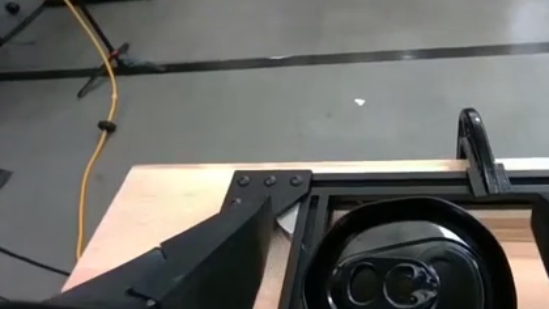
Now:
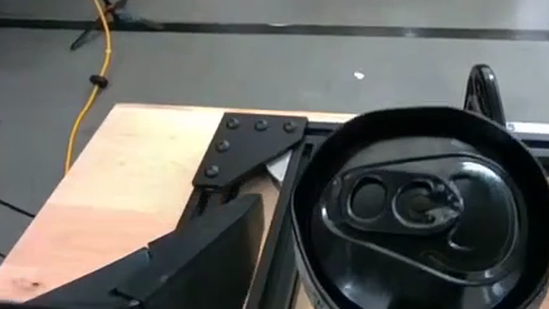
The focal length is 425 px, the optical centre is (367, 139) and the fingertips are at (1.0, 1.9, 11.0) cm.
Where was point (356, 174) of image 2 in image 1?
[353, 261]
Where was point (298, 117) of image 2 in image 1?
[303, 170]
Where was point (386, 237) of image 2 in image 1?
out of view
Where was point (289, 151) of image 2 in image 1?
[297, 203]
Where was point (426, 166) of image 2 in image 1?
[410, 252]
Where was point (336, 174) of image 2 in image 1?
[338, 260]
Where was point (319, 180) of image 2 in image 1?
[325, 262]
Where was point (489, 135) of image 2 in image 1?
[460, 218]
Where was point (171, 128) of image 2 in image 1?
[187, 187]
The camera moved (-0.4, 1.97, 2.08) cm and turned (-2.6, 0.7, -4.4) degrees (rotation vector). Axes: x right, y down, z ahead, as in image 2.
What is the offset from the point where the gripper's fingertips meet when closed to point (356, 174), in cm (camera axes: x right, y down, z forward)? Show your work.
In image 1: (353, 261)
Lens distortion: small
Corrected for the turn = (353, 261) rotated by (2.6, -0.7, 4.4) degrees = (340, 239)
Parallax in y = 239 - 174 = 65 px
Pixels from centre = 239 - 139 = 100 px
Depth = (focal length × move down - pixels from centre × move ahead) / parallax = (425 × 1.97 - 100 × 2.08) / 65 = (837.25 - 208) / 65 = 629.25 / 65 = 9.7 cm
Right of the camera = (x - centre x) × depth / focal length = (356 - 367) × 9.7 / 425 = -0.3 cm
Down from the camera = (y - centre y) × depth / focal length = (174 - 139) × 9.7 / 425 = 0.8 cm
Offset = (right, down, depth) - fingertips = (-0.3, 0.8, 9.7) - (1.0, 1.9, 11.0) = (-1.3, -1.1, -1.3) cm
If I closed now, would that point be between the fingertips? maybe
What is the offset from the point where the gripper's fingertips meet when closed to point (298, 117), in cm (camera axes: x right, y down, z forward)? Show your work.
In image 1: (303, 170)
Lens distortion: small
Corrected for the turn = (303, 170) rotated by (2.6, -0.7, 4.4) degrees = (296, 146)
Parallax in y = 146 - 117 = 29 px
Pixels from centre = 146 - 139 = 7 px
Depth = (focal length × move down - pixels from centre × move ahead) / parallax = (425 × 1.97 - 7 × 2.08) / 29 = (837.25 - 14.56) / 29 = 822.69 / 29 = 28.4 cm
Right of the camera = (x - centre x) × depth / focal length = (298 - 367) × 28.4 / 425 = -4.6 cm
Down from the camera = (y - centre y) × depth / focal length = (117 - 139) × 28.4 / 425 = -1.5 cm
Offset = (right, down, depth) - fingertips = (-4.6, -1.5, 28.4) - (1.0, 1.9, 11.0) = (-5.6, -3.4, 17.4) cm
If I closed now, would that point be between the fingertips? no
